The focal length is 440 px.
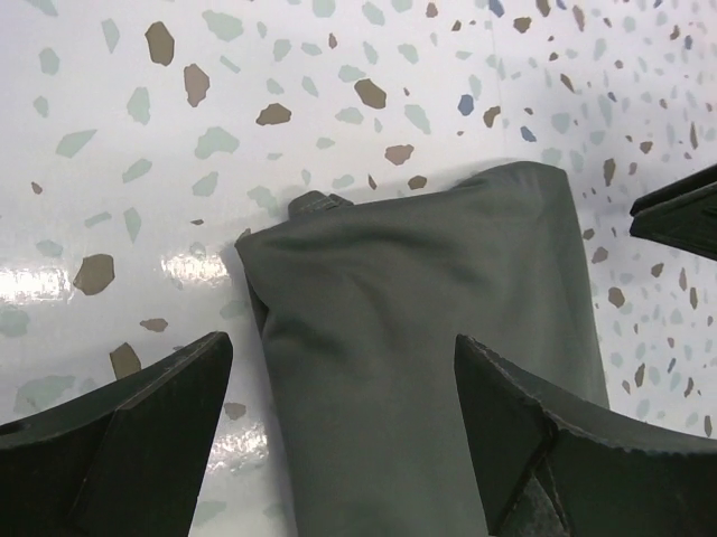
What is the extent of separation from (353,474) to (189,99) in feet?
0.68

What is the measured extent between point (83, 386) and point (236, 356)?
0.214 feet

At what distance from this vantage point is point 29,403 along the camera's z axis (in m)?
0.18

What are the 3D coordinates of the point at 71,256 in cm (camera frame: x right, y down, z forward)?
(-12.7, -0.7, 18.6)

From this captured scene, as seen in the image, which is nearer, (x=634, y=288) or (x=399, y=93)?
(x=399, y=93)

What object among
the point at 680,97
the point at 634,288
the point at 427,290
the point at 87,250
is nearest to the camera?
the point at 87,250

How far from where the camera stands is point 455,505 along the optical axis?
0.26 meters

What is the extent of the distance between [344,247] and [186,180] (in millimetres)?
83

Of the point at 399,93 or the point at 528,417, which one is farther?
the point at 399,93

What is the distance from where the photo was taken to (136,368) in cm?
19.5

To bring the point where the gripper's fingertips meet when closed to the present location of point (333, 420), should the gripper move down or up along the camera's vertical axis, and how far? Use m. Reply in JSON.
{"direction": "down", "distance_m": 0.051}

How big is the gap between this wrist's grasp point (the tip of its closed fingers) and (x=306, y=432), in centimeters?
8.9

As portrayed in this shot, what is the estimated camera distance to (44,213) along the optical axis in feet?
0.60

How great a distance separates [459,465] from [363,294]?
0.12 meters

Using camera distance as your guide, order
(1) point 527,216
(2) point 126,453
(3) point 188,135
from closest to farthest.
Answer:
(2) point 126,453 → (3) point 188,135 → (1) point 527,216

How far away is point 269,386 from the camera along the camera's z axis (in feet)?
0.73

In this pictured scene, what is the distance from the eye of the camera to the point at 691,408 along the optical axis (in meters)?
0.39

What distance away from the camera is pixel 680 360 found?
38.4cm

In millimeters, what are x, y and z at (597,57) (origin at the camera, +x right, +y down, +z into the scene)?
(189, -175, 351)

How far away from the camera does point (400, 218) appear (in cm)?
23.1

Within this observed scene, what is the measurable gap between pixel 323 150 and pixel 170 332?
123mm

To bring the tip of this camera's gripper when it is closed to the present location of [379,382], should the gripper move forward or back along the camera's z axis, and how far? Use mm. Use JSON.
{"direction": "forward", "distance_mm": 86}

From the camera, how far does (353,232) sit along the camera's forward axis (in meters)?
0.22

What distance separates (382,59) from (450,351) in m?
0.18

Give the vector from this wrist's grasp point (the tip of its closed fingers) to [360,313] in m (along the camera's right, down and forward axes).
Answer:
(0.005, -0.003, 0.080)

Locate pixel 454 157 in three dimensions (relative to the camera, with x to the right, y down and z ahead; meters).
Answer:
(0.057, -0.074, 0.281)
